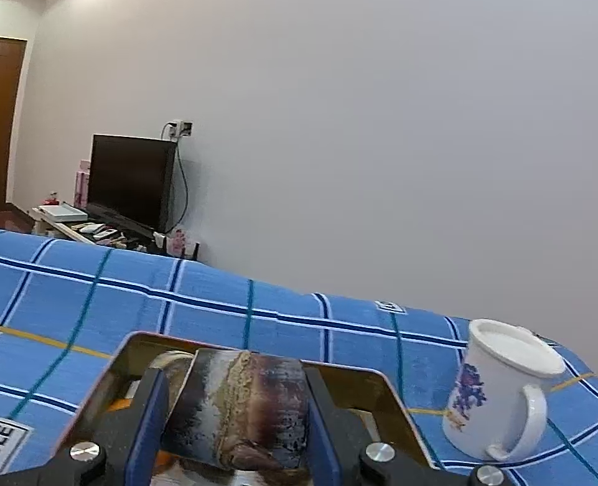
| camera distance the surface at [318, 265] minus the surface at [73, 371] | 1.20 m |
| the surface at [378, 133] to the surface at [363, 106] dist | 0.12 m |
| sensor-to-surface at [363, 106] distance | 1.32 m |
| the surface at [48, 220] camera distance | 1.95 m |
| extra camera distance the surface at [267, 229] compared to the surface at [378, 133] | 0.26 m |
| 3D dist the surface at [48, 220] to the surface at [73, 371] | 2.17 m |
